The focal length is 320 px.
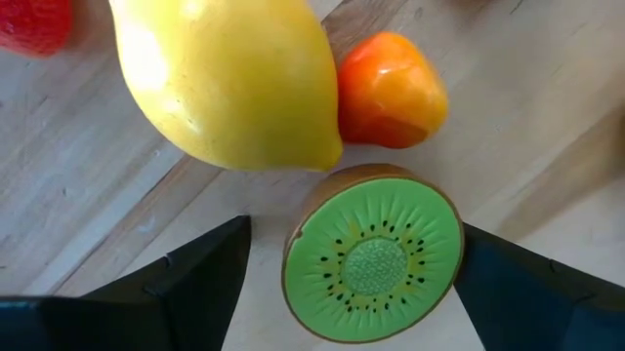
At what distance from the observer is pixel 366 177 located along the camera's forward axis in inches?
2.90

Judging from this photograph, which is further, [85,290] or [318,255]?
[85,290]

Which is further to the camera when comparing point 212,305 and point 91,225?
point 91,225

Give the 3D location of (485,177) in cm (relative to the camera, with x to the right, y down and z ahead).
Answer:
(6.3, 0.0, 11.5)

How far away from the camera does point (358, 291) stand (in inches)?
3.24

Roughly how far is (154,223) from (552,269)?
108 millimetres

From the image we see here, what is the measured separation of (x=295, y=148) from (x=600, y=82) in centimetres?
11.6

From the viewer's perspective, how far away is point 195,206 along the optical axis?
10.1 cm

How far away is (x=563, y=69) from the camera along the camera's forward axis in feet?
0.349

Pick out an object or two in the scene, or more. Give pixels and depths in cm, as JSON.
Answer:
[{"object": "yellow lemon", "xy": [229, 83], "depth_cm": 5.5}, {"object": "small orange-red fruit", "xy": [392, 90], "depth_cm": 7.3}]

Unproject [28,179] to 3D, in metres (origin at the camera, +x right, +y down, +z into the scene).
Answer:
(-0.083, 0.001, 0.091)

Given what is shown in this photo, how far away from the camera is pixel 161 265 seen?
2.70 inches

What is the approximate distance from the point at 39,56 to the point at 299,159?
7.2 centimetres

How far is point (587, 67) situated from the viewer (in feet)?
0.353

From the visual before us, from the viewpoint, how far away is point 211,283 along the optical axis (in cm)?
7.5

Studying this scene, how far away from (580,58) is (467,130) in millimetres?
45

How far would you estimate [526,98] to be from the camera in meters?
0.108

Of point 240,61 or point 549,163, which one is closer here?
point 240,61
